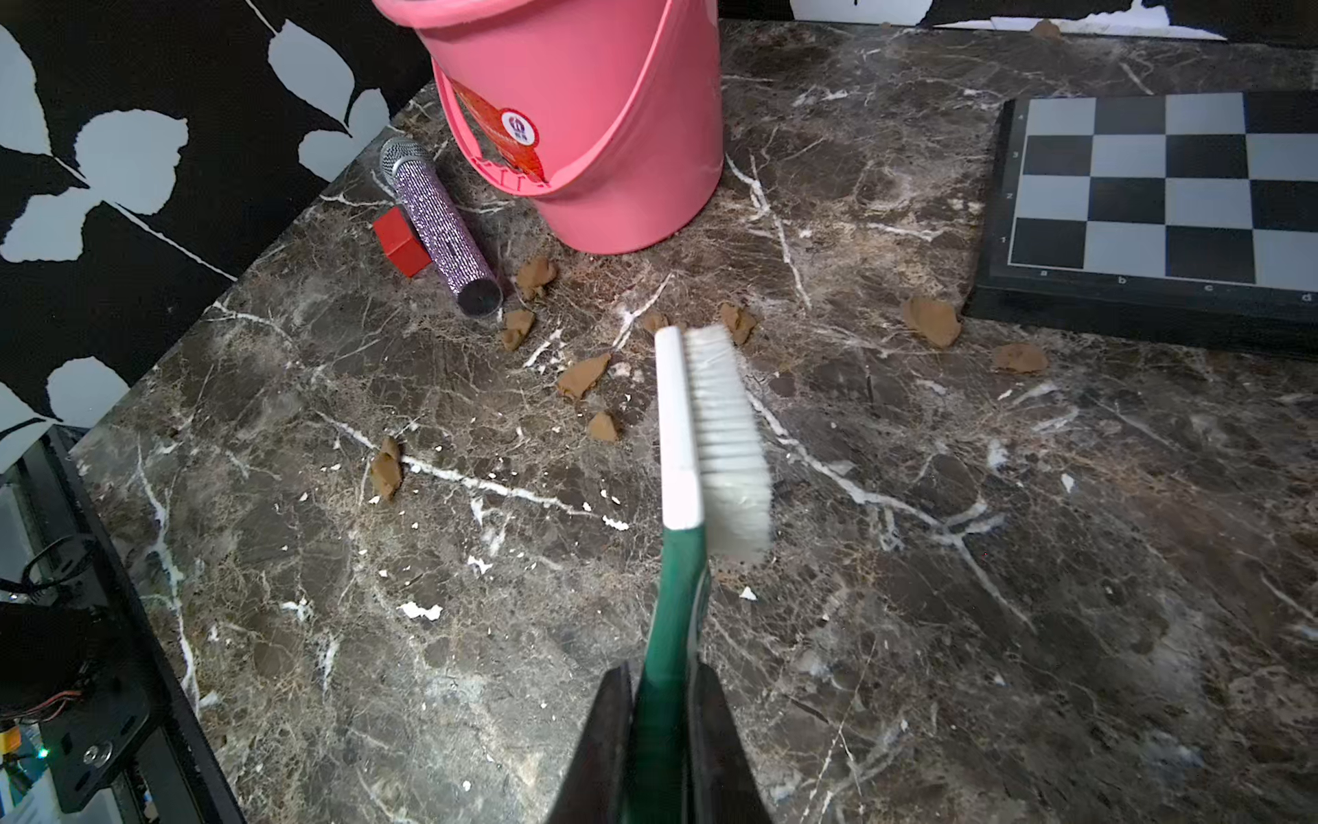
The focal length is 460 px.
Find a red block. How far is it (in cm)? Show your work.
Pixel: (405, 250)
Endpoints: (383, 215), (417, 271)
Apparent size = √((417 − 383)² + (271 − 215)²) = 66 px
Physical size ≈ 6.1 cm
Depth = focal length × physical size / apparent size = 460 × 6.1 / 66 = 42.5 cm
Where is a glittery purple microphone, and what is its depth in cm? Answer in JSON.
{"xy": [405, 164], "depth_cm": 43.8}
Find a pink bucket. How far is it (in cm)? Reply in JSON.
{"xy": [583, 84], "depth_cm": 24.9}
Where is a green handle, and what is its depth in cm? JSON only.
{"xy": [656, 799], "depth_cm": 7.2}
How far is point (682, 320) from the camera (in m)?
0.329
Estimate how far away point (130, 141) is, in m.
0.462
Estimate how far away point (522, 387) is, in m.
0.343
